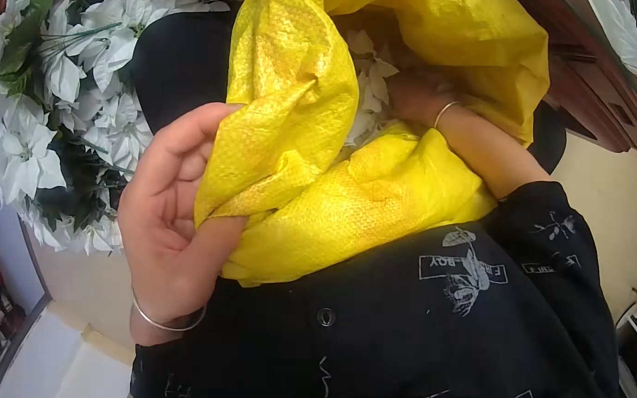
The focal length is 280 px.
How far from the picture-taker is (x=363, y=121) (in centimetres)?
53.0

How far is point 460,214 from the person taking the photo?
30.1 centimetres

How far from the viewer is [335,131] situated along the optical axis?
158 millimetres

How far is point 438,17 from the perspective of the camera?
18.1 centimetres

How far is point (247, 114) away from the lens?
121 mm

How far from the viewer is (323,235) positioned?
179 millimetres

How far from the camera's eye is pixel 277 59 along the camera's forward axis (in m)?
0.128

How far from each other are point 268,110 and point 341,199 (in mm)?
85

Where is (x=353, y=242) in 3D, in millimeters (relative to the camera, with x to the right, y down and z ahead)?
(24, 30, 192)

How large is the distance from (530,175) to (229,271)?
0.319 m

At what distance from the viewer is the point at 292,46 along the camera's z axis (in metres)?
0.125

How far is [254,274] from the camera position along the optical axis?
16.6 centimetres

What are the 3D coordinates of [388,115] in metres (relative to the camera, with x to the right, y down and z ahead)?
(0.132, -0.159, 0.508)

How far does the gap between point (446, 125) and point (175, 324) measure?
15.74 inches

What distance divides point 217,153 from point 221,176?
12 millimetres

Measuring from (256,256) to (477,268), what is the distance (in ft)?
0.480

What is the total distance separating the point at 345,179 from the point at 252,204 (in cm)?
7.2

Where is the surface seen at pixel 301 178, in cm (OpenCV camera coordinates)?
(-1.0, -1.2, 16.5)

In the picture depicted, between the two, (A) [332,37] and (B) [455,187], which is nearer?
(A) [332,37]
